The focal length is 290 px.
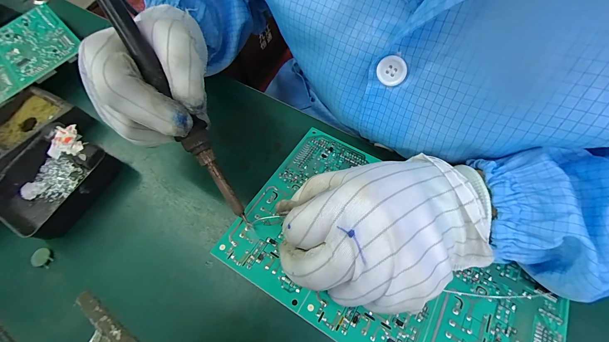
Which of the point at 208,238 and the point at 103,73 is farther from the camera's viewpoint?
the point at 208,238

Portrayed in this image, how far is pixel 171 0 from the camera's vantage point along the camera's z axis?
247mm

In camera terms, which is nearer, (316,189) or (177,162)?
(316,189)

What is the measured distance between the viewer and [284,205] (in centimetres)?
20.4

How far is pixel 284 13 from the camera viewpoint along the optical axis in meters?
0.220

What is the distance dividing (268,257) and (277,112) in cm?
15.6

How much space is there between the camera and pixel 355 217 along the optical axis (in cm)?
15.3

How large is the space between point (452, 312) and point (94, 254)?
0.966 ft

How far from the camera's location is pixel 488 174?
7.16 inches

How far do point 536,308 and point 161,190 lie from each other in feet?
1.021

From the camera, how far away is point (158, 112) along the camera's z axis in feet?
0.566

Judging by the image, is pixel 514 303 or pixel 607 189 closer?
pixel 607 189

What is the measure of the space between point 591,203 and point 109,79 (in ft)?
0.926

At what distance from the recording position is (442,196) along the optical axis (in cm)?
17.1

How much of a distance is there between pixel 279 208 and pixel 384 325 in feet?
0.337

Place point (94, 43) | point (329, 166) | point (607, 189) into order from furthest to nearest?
point (329, 166)
point (94, 43)
point (607, 189)

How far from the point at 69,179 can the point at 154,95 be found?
0.190 meters

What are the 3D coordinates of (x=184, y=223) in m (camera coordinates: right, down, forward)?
(-0.109, 0.048, 0.260)

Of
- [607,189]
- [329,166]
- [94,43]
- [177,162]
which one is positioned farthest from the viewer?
[177,162]

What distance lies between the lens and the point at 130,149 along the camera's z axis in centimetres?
29.5

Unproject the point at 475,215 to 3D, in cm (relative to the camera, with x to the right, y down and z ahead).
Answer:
(10.2, 2.7, 17.0)

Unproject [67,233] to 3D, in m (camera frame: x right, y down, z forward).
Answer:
(-0.218, 0.057, 0.263)

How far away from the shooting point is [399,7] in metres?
0.187
